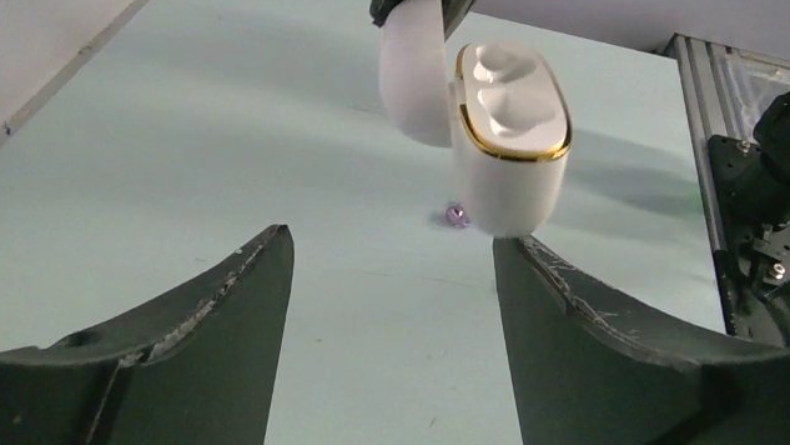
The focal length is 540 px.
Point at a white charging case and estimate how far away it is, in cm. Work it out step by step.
Pixel: (492, 114)
Edge pixels: (401, 4), (556, 202)
Size in pixels = √((556 - 401)² + (202 - 4)²) = 251 px
Actual size ≈ 5.4 cm
Distance from the camera = focal length · actual size / size in pixels = 540 · 5.4 / 251 = 11.6 cm
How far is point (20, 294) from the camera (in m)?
0.43
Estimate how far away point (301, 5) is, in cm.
72.5
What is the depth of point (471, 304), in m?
0.47
